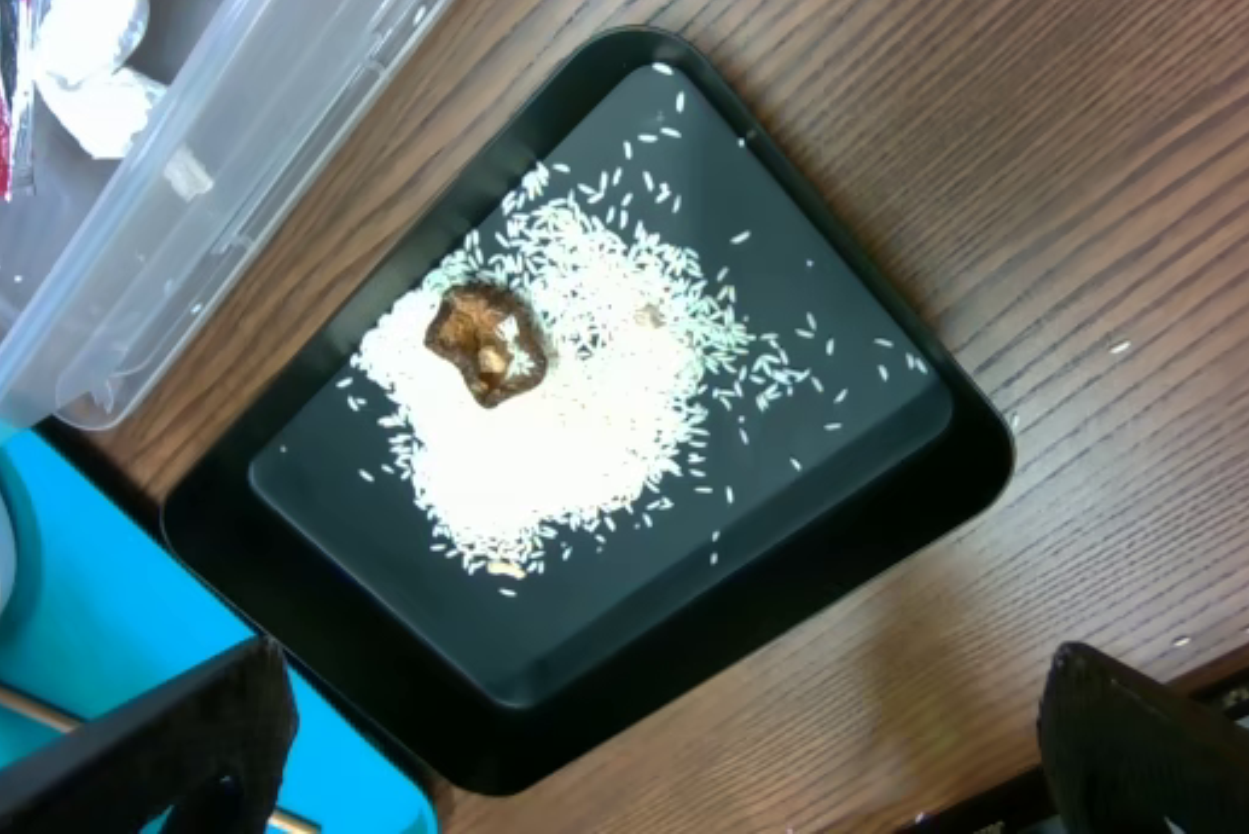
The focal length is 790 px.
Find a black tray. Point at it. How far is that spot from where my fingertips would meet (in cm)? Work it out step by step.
Where the fingertips would meet: pixel (660, 684), depth ~ 9.5 cm
Black tray: pixel (494, 697), depth ~ 36.2 cm
Forward = object depth - fingertip depth = 36.2 - 9.5 = 26.7 cm
Right of the fingertips ~ -7.8 cm
Down from the fingertips ~ 10.5 cm
Total distance = sqrt(forward**2 + right**2 + down**2) = sqrt(26.7**2 + (-7.8)**2 + 10.5**2) = 29.7 cm
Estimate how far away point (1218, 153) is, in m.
0.24
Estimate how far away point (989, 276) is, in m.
0.26
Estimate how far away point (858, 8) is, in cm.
23.6
